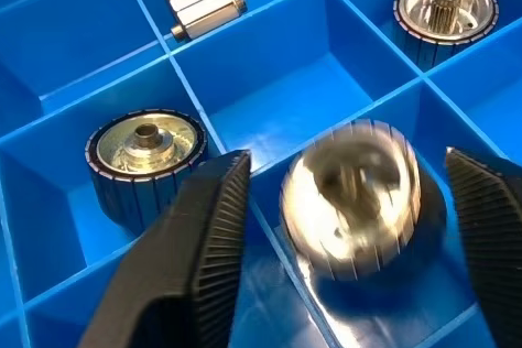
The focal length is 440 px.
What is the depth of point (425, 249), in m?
0.103
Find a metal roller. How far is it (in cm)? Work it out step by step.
Pixel: (140, 156)
Edges: (99, 201), (185, 115)
Apparent span = sqrt((185 - 99)**2 + (201 - 115)**2) = 122 px
Real span ~ 3.5 cm
Distance = focal length * real span / apparent span = 440 * 3.5 / 122 = 12.6 cm
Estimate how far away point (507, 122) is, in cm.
14.8
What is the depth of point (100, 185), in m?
0.124
